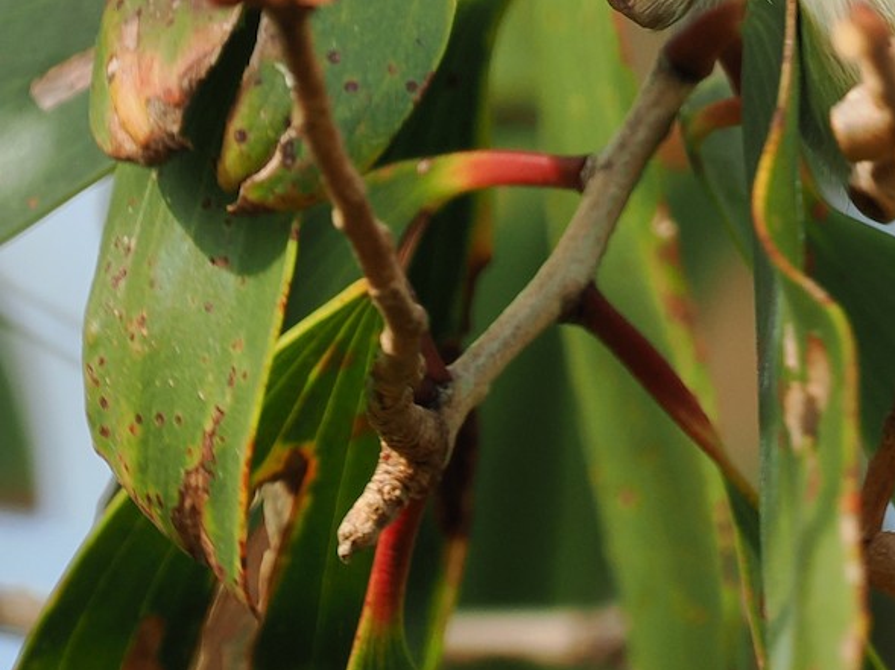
Question: Give the depth of the dry stick located at column 541, row 283 relative to the camera.
[A] 21 cm [B] 14 cm [C] 10 cm [D] 31 cm
Answer: [A] 21 cm

